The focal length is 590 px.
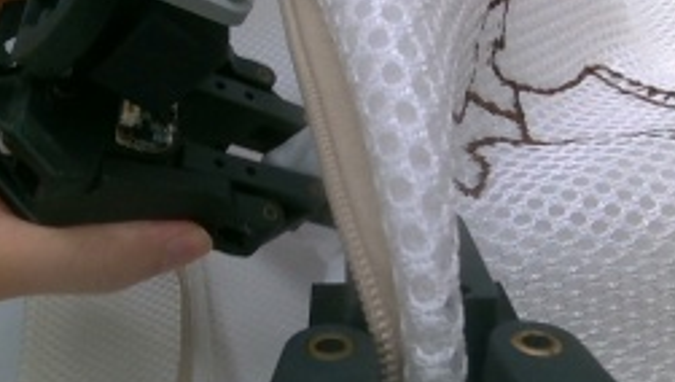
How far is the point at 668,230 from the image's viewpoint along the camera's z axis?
0.437 feet

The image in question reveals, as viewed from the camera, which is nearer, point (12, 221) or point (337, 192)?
point (337, 192)

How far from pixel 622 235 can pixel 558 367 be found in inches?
3.17

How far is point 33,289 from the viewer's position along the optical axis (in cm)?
14.6

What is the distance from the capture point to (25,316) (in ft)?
0.83

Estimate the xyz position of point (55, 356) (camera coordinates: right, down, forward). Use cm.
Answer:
(-11.6, 6.8, 23.8)

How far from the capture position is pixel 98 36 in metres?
0.13

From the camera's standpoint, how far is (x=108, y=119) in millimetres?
151

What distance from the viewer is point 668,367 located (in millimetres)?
130

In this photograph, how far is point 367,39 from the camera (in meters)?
0.08

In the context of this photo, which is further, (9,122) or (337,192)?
(9,122)

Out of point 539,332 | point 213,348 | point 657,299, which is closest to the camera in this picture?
point 539,332

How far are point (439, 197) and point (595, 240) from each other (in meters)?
0.07

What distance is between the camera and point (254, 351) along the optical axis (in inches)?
8.94

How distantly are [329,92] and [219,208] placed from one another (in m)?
0.10

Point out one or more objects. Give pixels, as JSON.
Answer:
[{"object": "thin brown cord", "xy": [587, 98]}]

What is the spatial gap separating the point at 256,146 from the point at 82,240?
0.08m

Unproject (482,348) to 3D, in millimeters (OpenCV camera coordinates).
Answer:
(20, 22, 80)
